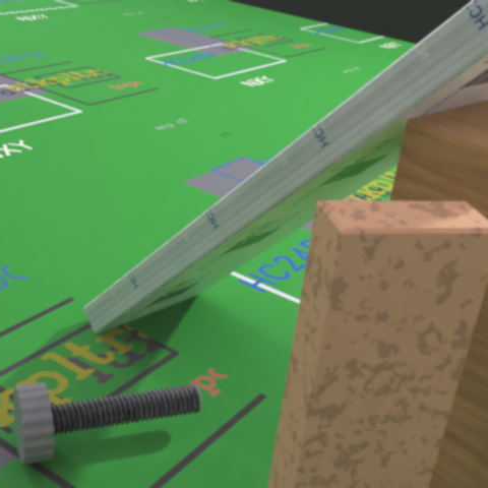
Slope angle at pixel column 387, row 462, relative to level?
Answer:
90°
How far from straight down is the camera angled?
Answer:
64°
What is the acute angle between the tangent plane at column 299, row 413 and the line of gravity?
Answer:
0°
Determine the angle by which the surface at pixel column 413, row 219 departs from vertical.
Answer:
90°
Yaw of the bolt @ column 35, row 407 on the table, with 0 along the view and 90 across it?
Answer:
64°
